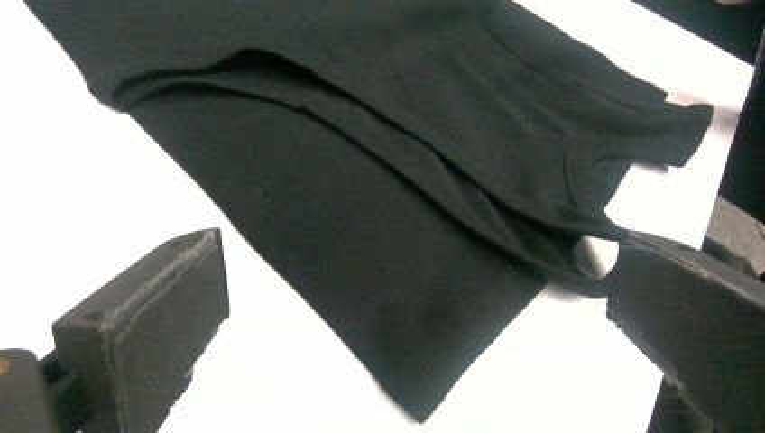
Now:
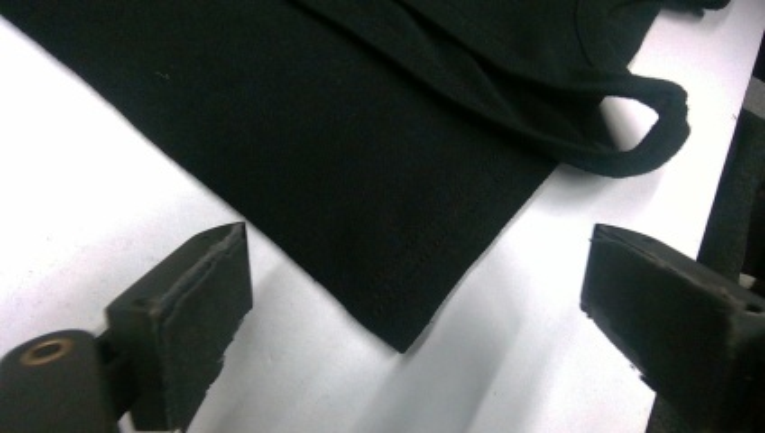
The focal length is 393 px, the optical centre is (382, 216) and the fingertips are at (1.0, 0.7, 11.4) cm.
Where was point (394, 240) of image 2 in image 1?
[418, 331]
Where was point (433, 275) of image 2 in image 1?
[448, 363]
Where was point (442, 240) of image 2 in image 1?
[456, 335]
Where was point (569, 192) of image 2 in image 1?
[556, 305]
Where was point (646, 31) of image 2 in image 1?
[620, 182]
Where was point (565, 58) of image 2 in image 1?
[556, 200]
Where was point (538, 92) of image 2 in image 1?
[533, 226]
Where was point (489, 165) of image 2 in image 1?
[494, 279]
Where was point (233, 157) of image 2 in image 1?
[302, 255]
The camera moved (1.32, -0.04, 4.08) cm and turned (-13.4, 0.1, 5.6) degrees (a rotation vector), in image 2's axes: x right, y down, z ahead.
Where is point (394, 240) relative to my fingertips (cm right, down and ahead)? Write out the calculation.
In image 1: (418, 331)
Lens distortion: small
Without the rotation = (418, 331) rotated by (13.4, -0.1, -5.6) degrees = (422, 232)
Parallax in x = 422 - 394 = 28 px
Pixels from centre = 422 - 382 = 40 px
Depth = (focal length * move right - pixels from centre * move ahead) / parallax = (393 * 1.32 - 40 * 4.08) / 28 = (518.76 - 163.2) / 28 = 355.56 / 28 = 12.7 cm
Right of the camera = (x - centre x) * depth / focal length = (394 - 382) * 12.7 / 393 = 0.4 cm
Down from the camera = (y - centre y) * depth / focal length = (240 - 216) * 12.7 / 393 = 0.8 cm
Offset = (right, down, depth) - fingertips = (0.4, 0.8, 12.7) - (1.0, 0.7, 11.4) = (-0.6, 0.1, 1.3) cm
Would closing now pinch that exact spot? maybe
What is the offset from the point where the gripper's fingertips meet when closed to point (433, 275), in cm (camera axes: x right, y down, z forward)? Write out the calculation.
In image 1: (448, 363)
Lens distortion: small
Without the rotation = (448, 363) rotated by (13.4, -0.1, -5.6) degrees = (453, 259)
Parallax in x = 453 - 433 = 20 px
Pixels from centre = 453 - 382 = 71 px
Depth = (focal length * move right - pixels from centre * move ahead) / parallax = (393 * 1.32 - 71 * 4.08) / 20 = (518.76 - 289.68) / 20 = 229.08 / 20 = 11.5 cm
Right of the camera = (x - centre x) * depth / focal length = (433 - 382) * 11.5 / 393 = 1.5 cm
Down from the camera = (y - centre y) * depth / focal length = (275 - 216) * 11.5 / 393 = 1.7 cm
Offset = (right, down, depth) - fingertips = (1.5, 1.7, 11.5) - (1.0, 0.7, 11.4) = (0.5, 1.0, 0.1) cm
Would closing now pinch that exact spot? yes
